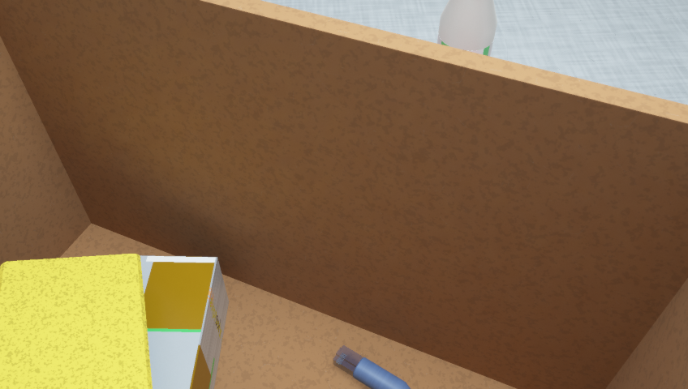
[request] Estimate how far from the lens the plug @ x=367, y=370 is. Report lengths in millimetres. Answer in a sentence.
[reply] The range from the camera to the plug @ x=367, y=370 is 365 mm.
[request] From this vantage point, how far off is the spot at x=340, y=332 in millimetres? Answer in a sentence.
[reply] The spot at x=340, y=332 sits 395 mm from the camera.
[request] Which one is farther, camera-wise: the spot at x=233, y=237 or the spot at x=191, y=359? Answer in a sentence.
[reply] Of the pair the spot at x=233, y=237 and the spot at x=191, y=359, the one farther out is the spot at x=233, y=237.
